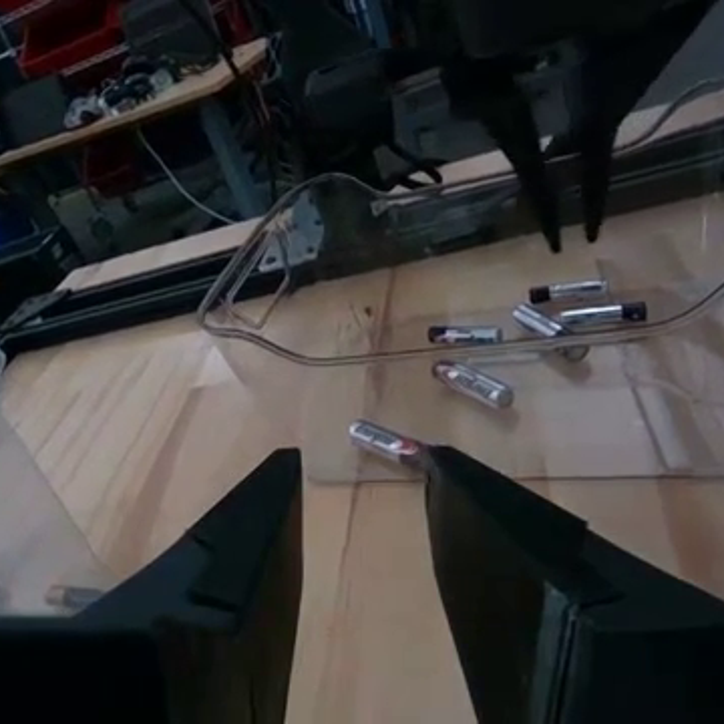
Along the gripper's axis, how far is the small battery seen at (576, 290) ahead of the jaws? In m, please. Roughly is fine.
about 0.29 m
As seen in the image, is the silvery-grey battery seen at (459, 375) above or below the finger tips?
above
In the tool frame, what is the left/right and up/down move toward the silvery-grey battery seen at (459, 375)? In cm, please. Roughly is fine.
right by 8 cm and down by 7 cm
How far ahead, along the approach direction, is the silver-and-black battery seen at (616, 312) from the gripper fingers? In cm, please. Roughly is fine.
about 26 cm
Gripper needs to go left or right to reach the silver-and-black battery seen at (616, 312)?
right
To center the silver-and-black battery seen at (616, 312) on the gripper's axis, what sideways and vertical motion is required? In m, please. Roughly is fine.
right by 0.17 m and down by 0.04 m
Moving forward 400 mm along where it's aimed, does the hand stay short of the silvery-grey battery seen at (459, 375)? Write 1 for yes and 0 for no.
0
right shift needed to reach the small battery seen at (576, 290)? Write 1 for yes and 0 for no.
1
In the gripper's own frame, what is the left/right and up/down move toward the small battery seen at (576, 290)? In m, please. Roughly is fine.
right by 0.16 m and down by 0.03 m
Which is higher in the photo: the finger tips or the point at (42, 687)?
the finger tips
